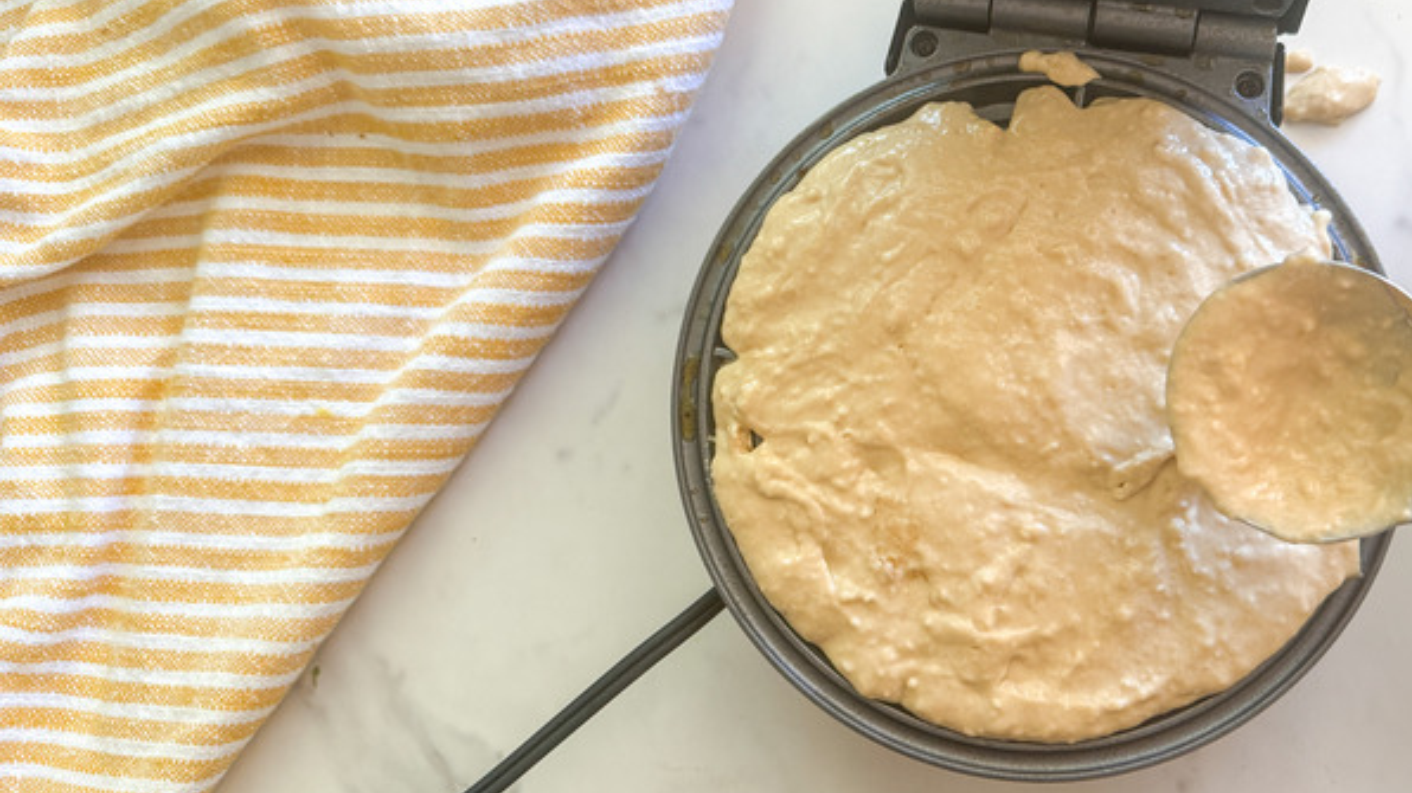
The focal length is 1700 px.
The waffle batter located at column 1003, row 415 is roughly 17cm across.
From the viewpoint of this photo, the waffle iron hinge is 48cm away.
From where the picture was taken, the waffle batter located at column 1003, row 415 is about 46cm away.
